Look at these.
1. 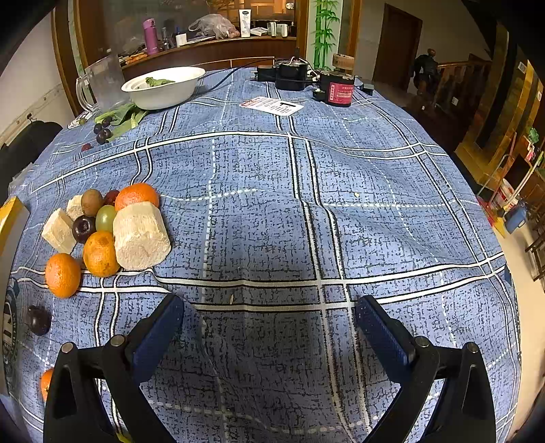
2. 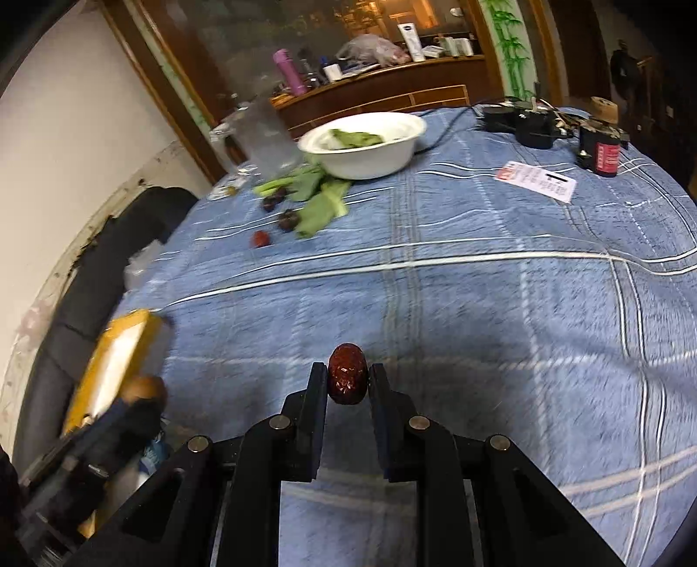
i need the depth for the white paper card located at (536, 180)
About 19.8 centimetres
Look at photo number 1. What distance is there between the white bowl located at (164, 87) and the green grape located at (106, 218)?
About 23.6 centimetres
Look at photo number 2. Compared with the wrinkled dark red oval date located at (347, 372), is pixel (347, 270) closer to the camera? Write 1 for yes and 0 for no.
0
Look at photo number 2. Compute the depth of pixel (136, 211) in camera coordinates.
About 93.1 centimetres
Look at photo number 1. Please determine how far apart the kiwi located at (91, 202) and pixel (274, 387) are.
About 18.0 centimetres
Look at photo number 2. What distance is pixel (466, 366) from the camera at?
About 13.3 centimetres
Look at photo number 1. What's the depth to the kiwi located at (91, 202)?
About 11.9 centimetres
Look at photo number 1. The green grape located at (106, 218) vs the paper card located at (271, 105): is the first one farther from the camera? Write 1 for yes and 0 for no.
0
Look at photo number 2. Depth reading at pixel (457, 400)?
About 12.4 centimetres
